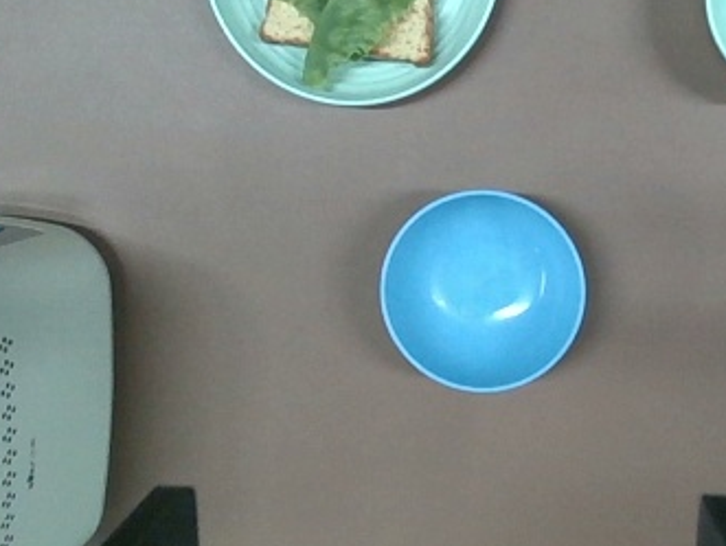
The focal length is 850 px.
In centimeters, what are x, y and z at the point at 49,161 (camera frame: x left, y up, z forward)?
(22.1, 8.1, 64.8)

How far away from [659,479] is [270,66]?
407 mm

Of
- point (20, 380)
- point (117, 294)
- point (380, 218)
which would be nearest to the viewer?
point (20, 380)

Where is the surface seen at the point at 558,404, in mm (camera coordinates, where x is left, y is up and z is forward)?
(-144, -97, 617)

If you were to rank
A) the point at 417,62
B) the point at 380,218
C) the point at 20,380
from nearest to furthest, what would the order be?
the point at 20,380
the point at 417,62
the point at 380,218

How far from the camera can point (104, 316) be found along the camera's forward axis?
62.6 centimetres

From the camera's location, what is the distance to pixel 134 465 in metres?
0.68

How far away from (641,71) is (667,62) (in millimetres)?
19

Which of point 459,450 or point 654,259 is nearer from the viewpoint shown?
point 654,259

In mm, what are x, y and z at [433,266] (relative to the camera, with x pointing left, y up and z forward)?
(-51, 5, 604)

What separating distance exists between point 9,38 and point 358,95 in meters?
0.25

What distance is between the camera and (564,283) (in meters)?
0.57

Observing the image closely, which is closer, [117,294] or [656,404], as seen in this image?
[656,404]

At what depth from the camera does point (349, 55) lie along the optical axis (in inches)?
22.06

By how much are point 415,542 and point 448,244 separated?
0.23 meters

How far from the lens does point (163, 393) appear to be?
0.67 meters

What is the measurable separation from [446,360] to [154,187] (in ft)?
0.80

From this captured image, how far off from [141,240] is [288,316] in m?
0.12

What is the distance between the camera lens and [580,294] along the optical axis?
550mm

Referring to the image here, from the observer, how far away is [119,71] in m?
0.63

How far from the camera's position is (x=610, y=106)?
569 millimetres

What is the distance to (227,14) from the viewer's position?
1.909 ft

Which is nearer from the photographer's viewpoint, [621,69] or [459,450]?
[621,69]
